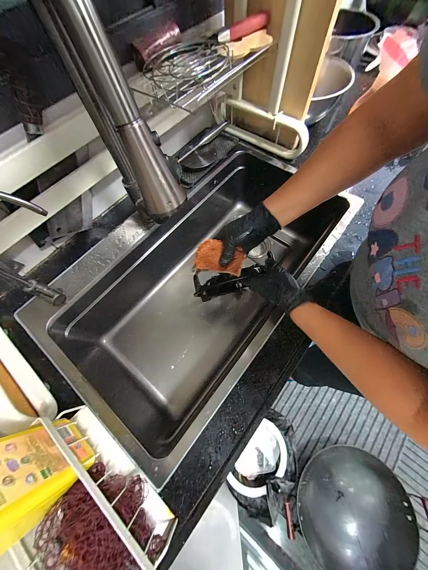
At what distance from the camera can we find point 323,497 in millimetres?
850

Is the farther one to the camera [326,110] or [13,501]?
[326,110]

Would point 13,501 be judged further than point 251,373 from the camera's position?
No

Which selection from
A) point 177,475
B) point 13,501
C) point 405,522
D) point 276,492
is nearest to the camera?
point 13,501

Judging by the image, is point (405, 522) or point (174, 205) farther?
point (405, 522)

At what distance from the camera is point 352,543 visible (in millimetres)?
745

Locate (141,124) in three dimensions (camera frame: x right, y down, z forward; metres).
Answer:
(-0.068, -0.151, 0.187)

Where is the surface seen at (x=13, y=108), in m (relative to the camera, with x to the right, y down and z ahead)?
(-0.321, -0.282, 0.317)

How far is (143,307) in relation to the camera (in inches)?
25.19

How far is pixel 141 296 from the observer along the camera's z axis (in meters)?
0.63

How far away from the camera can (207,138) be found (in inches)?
23.04

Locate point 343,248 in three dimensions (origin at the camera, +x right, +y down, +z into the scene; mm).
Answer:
(303, -86, 464)

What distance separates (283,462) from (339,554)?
41.3 centimetres

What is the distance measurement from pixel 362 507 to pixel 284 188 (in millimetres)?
1269

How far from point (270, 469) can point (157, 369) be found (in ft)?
1.85

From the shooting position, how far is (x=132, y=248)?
500mm

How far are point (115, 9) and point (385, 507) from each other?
64.27 inches

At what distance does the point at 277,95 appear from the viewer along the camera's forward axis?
48.7 centimetres

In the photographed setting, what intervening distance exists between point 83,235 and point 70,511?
1.693 feet

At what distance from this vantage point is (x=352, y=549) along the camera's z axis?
73.3 centimetres

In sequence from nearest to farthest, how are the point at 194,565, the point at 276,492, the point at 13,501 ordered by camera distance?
the point at 13,501 → the point at 194,565 → the point at 276,492

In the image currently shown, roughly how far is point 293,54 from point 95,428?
83.3 centimetres

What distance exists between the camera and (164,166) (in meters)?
0.22
